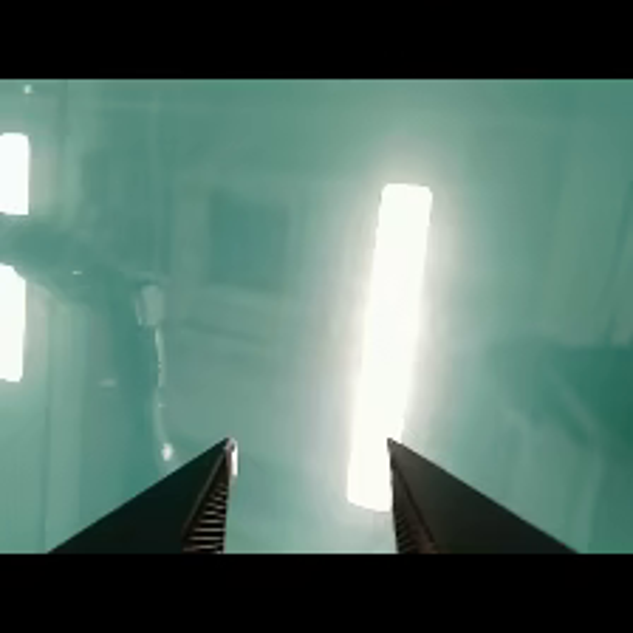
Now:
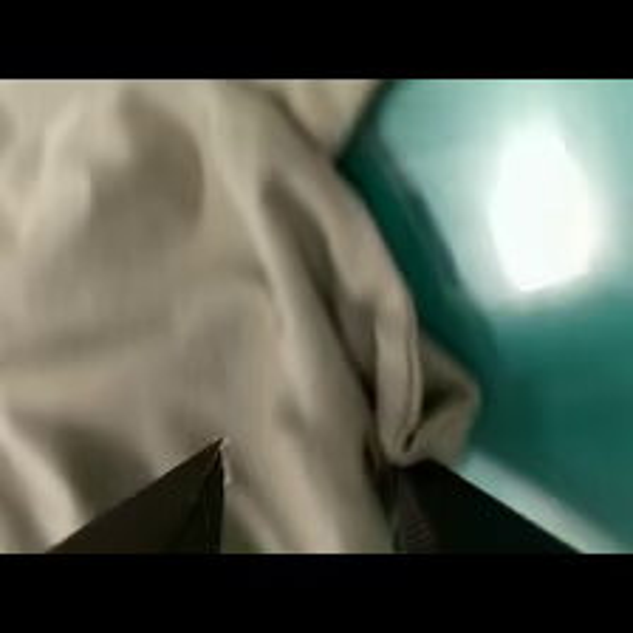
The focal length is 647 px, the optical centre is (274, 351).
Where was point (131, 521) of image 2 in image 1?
on the gripper
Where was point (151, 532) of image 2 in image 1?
on the gripper
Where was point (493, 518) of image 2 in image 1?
on the gripper
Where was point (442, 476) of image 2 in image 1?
on the gripper
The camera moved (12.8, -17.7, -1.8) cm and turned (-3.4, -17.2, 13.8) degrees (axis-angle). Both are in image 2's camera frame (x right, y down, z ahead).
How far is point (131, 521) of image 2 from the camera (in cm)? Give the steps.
Same point in image 1: it moves with the camera, so can't triangulate
Depth by eye: about 14.1 cm
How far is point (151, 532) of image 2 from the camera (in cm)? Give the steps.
Same point in image 1: it moves with the camera, so can't triangulate
Depth by eye: about 13.7 cm
